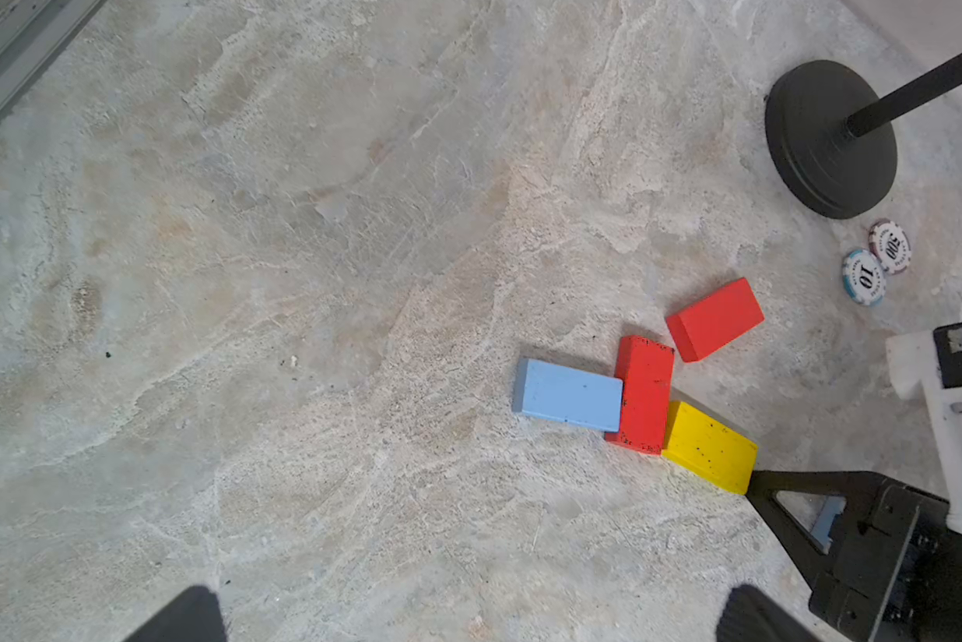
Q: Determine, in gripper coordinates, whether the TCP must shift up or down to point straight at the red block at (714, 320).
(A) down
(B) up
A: (A) down
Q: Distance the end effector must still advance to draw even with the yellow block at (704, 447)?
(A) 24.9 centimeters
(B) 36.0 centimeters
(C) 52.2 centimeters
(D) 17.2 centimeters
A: (D) 17.2 centimeters
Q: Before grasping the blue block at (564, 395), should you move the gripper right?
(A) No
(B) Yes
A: (B) Yes
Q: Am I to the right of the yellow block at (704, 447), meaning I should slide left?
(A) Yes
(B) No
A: (B) No
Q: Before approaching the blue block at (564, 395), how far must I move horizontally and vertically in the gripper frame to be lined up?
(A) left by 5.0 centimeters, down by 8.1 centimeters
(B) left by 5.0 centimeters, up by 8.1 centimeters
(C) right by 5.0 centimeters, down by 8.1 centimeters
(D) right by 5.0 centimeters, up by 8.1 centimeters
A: (C) right by 5.0 centimeters, down by 8.1 centimeters
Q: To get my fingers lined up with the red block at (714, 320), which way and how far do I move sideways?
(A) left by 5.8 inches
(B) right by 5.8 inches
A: (B) right by 5.8 inches
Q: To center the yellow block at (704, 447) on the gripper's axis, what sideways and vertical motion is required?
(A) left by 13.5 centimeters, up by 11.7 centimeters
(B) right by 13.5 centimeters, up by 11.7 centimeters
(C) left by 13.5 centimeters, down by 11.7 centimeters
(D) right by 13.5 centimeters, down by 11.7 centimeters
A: (D) right by 13.5 centimeters, down by 11.7 centimeters
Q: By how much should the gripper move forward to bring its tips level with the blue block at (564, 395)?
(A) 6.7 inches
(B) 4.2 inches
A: (A) 6.7 inches
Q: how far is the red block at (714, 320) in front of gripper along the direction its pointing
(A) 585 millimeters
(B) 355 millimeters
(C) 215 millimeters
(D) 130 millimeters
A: (C) 215 millimeters
